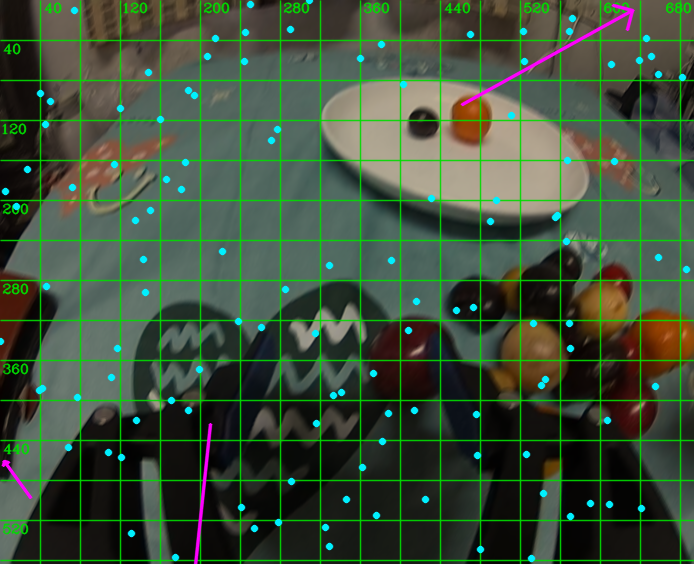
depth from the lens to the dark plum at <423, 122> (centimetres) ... 27.6
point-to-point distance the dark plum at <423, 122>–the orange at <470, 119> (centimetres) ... 4.6
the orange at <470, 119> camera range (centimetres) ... 26.0
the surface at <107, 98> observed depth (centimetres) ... 68.5
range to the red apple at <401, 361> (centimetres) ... 13.0
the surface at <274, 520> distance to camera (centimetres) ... 11.0
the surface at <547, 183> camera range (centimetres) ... 25.1
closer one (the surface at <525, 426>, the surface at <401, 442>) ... surface at <525, 426>
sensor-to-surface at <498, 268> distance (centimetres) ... 19.9
